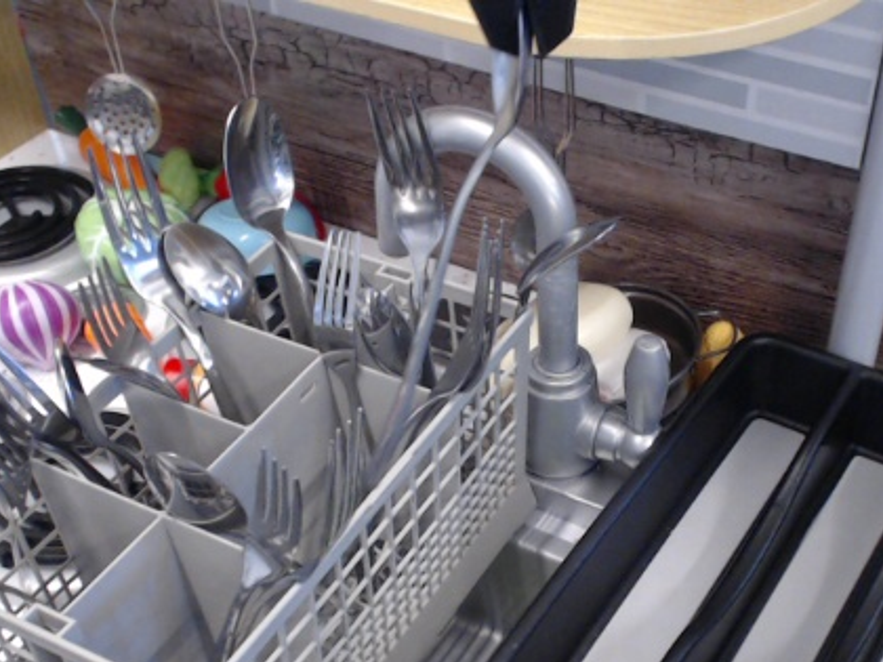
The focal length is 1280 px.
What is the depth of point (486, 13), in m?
0.373
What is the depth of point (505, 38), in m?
0.385
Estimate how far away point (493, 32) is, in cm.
38.1
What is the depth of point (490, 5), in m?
0.370
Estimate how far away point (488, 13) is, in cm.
37.3
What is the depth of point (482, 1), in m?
0.368
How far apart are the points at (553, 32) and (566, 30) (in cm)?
0.4
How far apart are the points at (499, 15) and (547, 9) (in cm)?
1.5
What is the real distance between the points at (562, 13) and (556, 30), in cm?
0.7
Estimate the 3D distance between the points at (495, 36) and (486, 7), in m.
0.013
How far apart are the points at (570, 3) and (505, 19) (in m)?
0.020
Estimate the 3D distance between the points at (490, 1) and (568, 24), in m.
0.027
